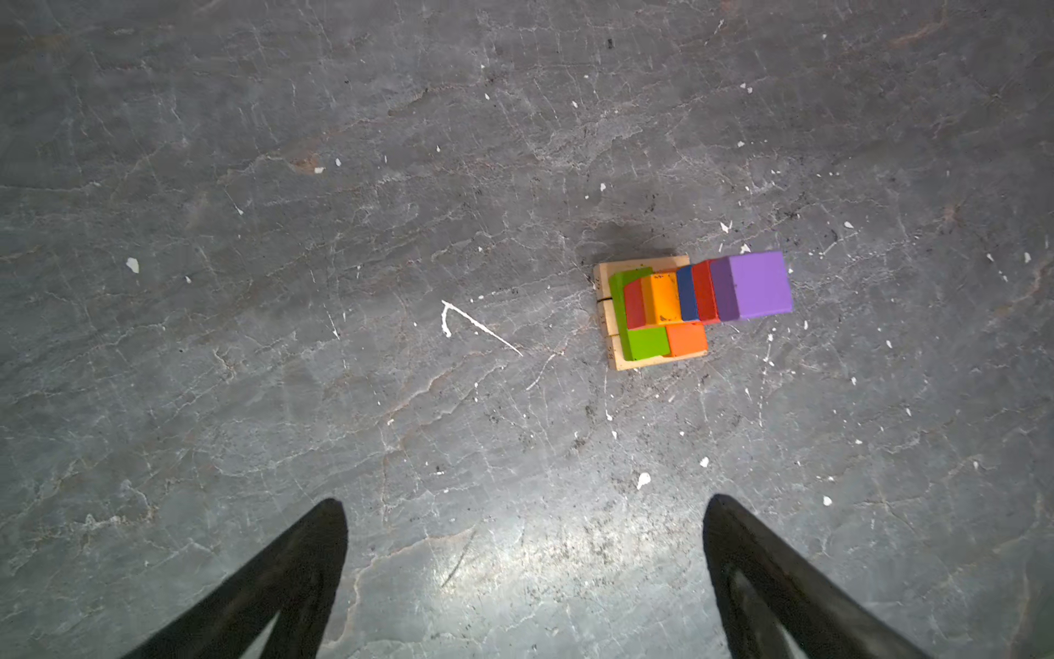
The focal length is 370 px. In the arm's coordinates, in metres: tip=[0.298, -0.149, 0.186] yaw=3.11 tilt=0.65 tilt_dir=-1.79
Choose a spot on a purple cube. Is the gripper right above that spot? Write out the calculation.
Purple cube: at (759, 271)
Going straight down, the gripper lands at: (488, 431)
Offset right in the picture ≈ 0.123 m
Offset up in the picture ≈ 0.082 m
Picture right, in the arm's axes = (cos(yaw), sin(yaw)) = (cos(3.11), sin(3.11)) = (-1.000, 0.032)
Picture up, in the arm's axes = (-sin(yaw), cos(yaw)) = (-0.032, -1.000)
Move = offset right * picture right + offset up * picture up = 0.123 * (-1.000, 0.032) + 0.082 * (-0.032, -1.000) = (-0.126, -0.078) m
Target = tip + move = (0.298, -0.149) + (-0.126, -0.078) = (0.172, -0.227) m
Length of the move = sqrt((-0.126)^2 + (-0.078)^2) = 0.148 m
Lined up (within 0.02 m)? 0.148 >= 0.02, so no
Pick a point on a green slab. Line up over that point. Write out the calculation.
Green slab: at (645, 344)
Going straight down, the gripper lands at: (488, 431)
Offset right in the picture ≈ 0.108 m
Offset up in the picture ≈ 0.057 m
Picture right, in the arm's axes = (cos(yaw), sin(yaw)) = (cos(3.11), sin(3.11)) = (-1.000, 0.032)
Picture up, in the arm's axes = (-sin(yaw), cos(yaw)) = (-0.032, -1.000)
Move = offset right * picture right + offset up * picture up = 0.108 * (-1.000, 0.032) + 0.057 * (-0.032, -1.000) = (-0.110, -0.054) m
Target = tip + move = (0.298, -0.149) + (-0.110, -0.054) = (0.188, -0.203) m
Length of the move = sqrt((-0.110)^2 + (-0.054)^2) = 0.123 m
Lined up already (within 0.02 m)? 0.123 >= 0.02, so no
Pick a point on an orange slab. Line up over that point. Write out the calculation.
Orange slab: at (660, 284)
Going straight down, the gripper lands at: (488, 431)
Offset right in the picture ≈ 0.096 m
Offset up in the picture ≈ 0.086 m
Picture right, in the arm's axes = (cos(yaw), sin(yaw)) = (cos(3.11), sin(3.11)) = (-1.000, 0.032)
Picture up, in the arm's axes = (-sin(yaw), cos(yaw)) = (-0.032, -1.000)
Move = offset right * picture right + offset up * picture up = 0.096 * (-1.000, 0.032) + 0.086 * (-0.032, -1.000) = (-0.099, -0.083) m
Target = tip + move = (0.298, -0.149) + (-0.099, -0.083) = (0.199, -0.232) m
Length of the move = sqrt((-0.099)^2 + (-0.083)^2) = 0.129 m
Lined up already (within 0.02 m)? 0.129 >= 0.02, so no
